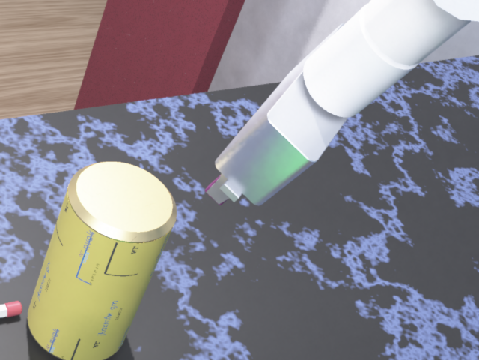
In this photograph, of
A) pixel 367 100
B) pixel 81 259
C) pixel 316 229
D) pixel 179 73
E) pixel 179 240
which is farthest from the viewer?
pixel 179 73

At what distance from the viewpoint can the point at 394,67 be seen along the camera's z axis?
0.487m

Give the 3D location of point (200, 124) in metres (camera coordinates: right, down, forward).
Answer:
(-0.035, -0.049, 0.847)

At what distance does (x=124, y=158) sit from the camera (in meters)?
0.777

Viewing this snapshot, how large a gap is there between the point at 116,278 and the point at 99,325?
4.4 cm

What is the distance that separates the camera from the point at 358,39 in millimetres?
487

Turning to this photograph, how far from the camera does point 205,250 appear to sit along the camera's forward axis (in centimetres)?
73.1

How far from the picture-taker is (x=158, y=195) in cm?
57.0

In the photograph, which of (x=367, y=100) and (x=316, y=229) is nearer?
(x=367, y=100)

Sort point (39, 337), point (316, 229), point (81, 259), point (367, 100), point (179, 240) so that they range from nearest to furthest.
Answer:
point (367, 100), point (81, 259), point (39, 337), point (179, 240), point (316, 229)

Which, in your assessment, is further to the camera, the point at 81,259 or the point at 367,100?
the point at 81,259

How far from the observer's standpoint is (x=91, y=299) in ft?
1.867

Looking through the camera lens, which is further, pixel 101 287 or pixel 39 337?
pixel 39 337

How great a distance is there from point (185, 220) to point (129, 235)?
0.687ft

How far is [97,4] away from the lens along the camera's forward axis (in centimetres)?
248.4

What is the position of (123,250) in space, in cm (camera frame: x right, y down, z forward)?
(-6.6, 4.0, 54.4)

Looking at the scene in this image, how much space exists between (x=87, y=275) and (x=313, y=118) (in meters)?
0.162

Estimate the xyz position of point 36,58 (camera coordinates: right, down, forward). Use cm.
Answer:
(-47.3, -28.3, 222.4)

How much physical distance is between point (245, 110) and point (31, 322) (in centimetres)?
34.8

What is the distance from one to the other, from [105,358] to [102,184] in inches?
4.94

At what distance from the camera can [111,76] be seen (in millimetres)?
1827

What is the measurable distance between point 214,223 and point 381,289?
145 millimetres

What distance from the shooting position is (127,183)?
1.866 feet
